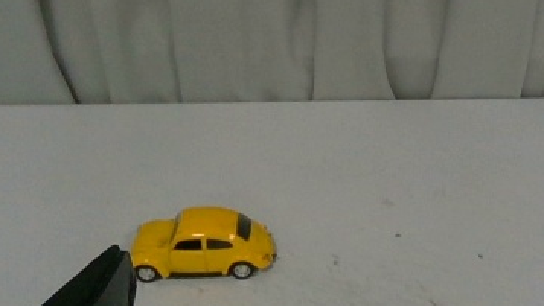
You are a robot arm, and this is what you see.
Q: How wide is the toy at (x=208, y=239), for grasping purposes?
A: 44mm
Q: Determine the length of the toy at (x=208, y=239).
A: 94mm
